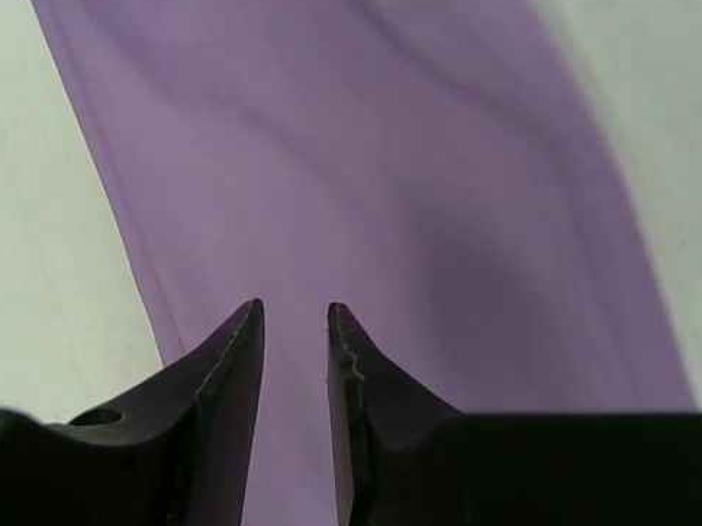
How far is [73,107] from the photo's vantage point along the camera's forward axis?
0.949 ft

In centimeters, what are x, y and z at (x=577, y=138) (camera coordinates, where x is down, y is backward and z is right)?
(-5.0, -23.0, 9.0)

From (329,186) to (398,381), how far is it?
171mm

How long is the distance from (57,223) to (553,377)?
0.254 meters

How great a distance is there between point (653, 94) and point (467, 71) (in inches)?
2.84

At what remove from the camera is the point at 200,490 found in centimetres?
7.9

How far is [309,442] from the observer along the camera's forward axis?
0.845 ft

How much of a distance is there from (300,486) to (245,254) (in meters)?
0.109

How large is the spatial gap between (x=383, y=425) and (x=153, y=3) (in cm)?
27.0

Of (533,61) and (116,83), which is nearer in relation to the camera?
(533,61)

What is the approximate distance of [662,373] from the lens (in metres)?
0.223

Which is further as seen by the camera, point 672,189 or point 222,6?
point 222,6

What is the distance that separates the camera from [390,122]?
0.247 m

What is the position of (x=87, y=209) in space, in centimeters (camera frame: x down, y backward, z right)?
(-2.8, -28.8, -13.8)

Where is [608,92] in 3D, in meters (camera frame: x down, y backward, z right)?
(-0.068, -0.230, 0.102)

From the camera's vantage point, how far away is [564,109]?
23.2cm

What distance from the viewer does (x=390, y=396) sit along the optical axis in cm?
8.6

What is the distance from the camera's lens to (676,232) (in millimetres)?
225

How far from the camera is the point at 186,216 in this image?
27.2 cm

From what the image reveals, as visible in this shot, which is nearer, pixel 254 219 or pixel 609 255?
pixel 609 255

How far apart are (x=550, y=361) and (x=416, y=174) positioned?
9.4cm
